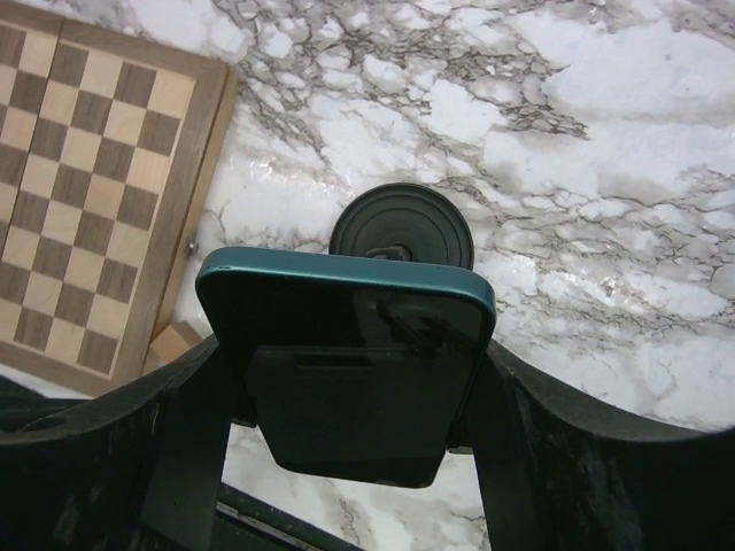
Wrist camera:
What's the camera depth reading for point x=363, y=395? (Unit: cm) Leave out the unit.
13.5
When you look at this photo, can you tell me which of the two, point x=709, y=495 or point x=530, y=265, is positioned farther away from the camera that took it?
point x=530, y=265
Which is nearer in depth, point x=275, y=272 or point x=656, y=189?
point x=275, y=272
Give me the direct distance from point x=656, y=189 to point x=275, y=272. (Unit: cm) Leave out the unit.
34.3
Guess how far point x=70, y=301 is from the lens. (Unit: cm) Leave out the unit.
36.7
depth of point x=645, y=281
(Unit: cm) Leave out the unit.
34.3
